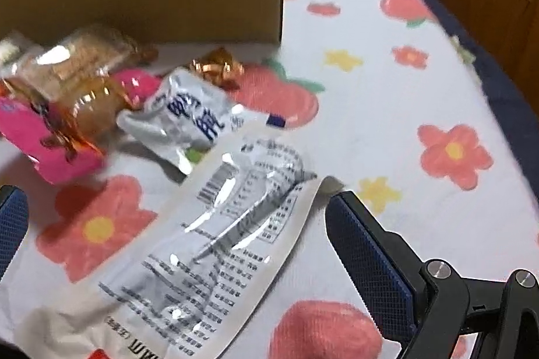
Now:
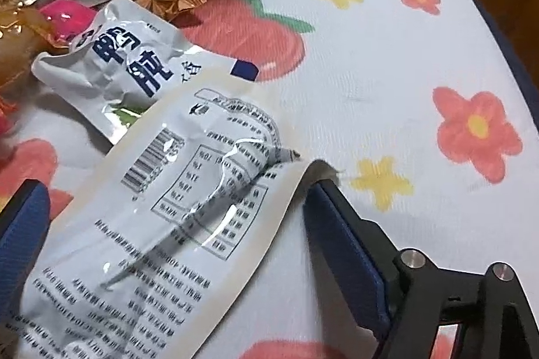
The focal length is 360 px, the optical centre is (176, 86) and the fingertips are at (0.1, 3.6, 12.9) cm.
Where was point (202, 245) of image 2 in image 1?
[255, 236]
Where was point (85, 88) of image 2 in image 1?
[161, 137]
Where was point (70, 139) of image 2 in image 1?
[149, 174]
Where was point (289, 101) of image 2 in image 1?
[309, 141]
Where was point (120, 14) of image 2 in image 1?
[182, 83]
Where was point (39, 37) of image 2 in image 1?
[121, 98]
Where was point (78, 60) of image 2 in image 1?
[155, 116]
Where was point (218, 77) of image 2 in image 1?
[257, 126]
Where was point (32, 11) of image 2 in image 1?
[111, 78]
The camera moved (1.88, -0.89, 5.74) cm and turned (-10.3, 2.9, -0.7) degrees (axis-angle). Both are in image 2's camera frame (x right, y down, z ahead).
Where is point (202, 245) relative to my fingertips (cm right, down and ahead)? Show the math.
Match in image 1: (255, 236)
Lens distortion: large, but it has little effect on this depth
Without the rotation = (255, 236) rotated by (10.3, -2.9, 0.7) degrees = (231, 164)
Shift in y = 164 − 245 = -81 px
Pixels from centre = 164 − 86 = 78 px
Depth = (focal length × move down − pixels from centre × move ahead) ÷ shift = (360 × (-0.89) − 78 × 5.74) ÷ (-81) = (-320.4 − 447.72) ÷ (-81) = -768.12 ÷ (-81) = 9.5 cm
Right of the camera ≈ 0.7 cm
Down from the camera ≈ 4.5 cm
From the fingertips = (right, down, depth) − fingertips = (0.7, 4.5, 9.5) − (0.1, 3.6, 12.9) = (0.6, 0.9, -3.4) cm
Between the fingers? maybe
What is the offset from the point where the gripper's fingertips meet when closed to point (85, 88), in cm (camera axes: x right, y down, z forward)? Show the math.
Match in image 1: (161, 137)
Lens distortion: small
Without the rotation = (161, 137) rotated by (10.3, -2.9, 0.7) degrees = (143, 72)
Shift in x = 143 − 85 = 58 px
Pixels from centre = 143 − 176 = -33 px
Depth = (focal length × move right − pixels from centre × move ahead) ÷ shift = (360 × 1.88 − (-33) × 5.74) ÷ 58 = (676.8 − (-189.42)) ÷ 58 = 866.22 ÷ 58 = 14.9 cm
Right of the camera = (x − centre x) × depth ÷ focal length = (85 − 176) × 14.9 ÷ 360 = -3.8 cm
Down from the camera = (y − centre y) × depth ÷ focal length = (88 − 86) × 14.9 ÷ 360 = 0.1 cm
From the fingertips = (right, down, depth) − fingertips = (-3.8, 0.1, 14.9) − (0.1, 3.6, 12.9) = (-3.9, -3.5, 2.0) cm
Between the fingers? no
